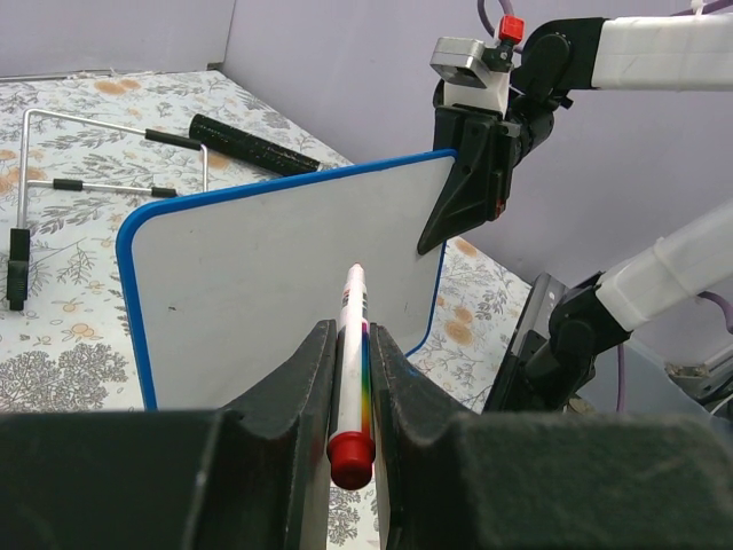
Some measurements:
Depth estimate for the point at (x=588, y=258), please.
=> 29.0 in.
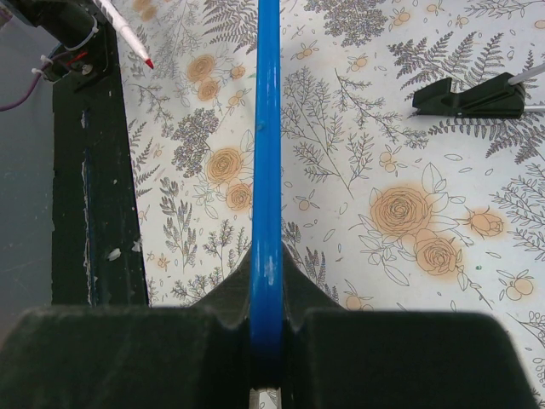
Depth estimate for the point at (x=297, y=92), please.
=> 13.0 in.
